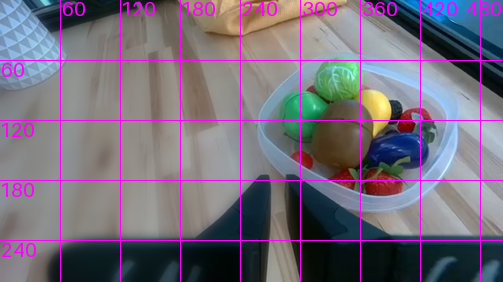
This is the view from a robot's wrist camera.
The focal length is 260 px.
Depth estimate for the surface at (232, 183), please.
Maybe 11.0 inches.

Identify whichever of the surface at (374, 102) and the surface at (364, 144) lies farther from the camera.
That's the surface at (374, 102).

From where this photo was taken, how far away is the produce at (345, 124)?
Looks like 8.5 inches.

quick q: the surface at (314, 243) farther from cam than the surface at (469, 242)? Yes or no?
Yes

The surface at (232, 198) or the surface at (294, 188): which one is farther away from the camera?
The surface at (232, 198) is farther.

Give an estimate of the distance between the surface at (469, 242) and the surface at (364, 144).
Approximately 7.7 inches.

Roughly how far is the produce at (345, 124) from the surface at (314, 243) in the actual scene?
Estimated: 6.5 inches.

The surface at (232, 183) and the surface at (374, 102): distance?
They're about 6.6 inches apart.

